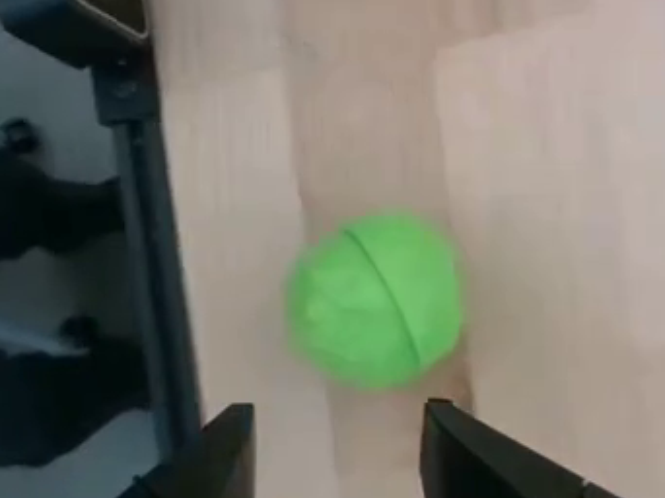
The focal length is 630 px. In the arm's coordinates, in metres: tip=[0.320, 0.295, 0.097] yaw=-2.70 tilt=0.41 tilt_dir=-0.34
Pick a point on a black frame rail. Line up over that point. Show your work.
Black frame rail: pixel (137, 259)
Spot straight below the gripper: (382, 372)
Error right in the image ≈ -0.094 m
Error up in the image ≈ 0.031 m
Image right, in the arm's axes = (cos(yaw), sin(yaw)) = (cos(-2.70), sin(-2.70)) = (-0.904, -0.427)
Image up, in the arm's axes = (-sin(yaw), cos(yaw)) = (0.427, -0.904)
Move = error right × image right + error up × image up = -0.094 × (-0.904, -0.427) + 0.031 × (0.427, -0.904) = (0.098, 0.012) m
Goal = tip + move = (0.320, 0.295) + (0.098, 0.012) = (0.418, 0.307) m
Length of the move = √(0.098² + 0.012²) = 0.099 m
Lined up to begin with (within 0.02 m)? 0.099 ≥ 0.02, so no
